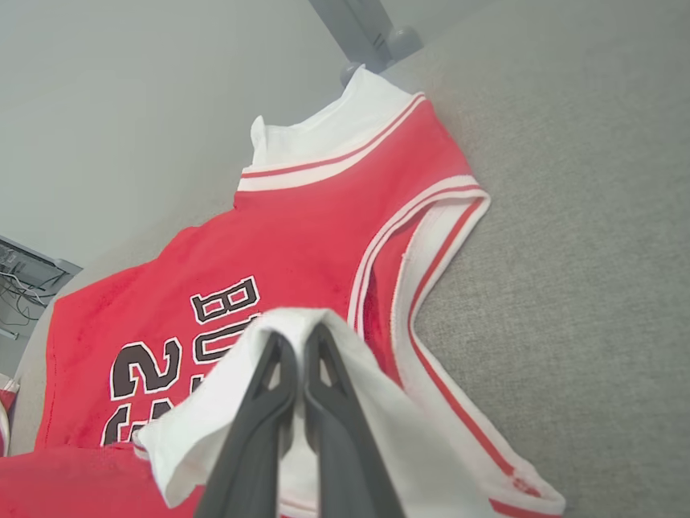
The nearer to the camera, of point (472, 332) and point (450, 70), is point (472, 332).
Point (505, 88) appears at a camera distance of 23.6 cm.
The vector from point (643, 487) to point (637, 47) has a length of 19.2 cm.
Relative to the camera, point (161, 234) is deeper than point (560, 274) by 24.3 cm.
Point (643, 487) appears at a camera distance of 12.4 cm.
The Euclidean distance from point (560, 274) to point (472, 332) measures 4.0 cm.
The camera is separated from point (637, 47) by 20.3 cm.
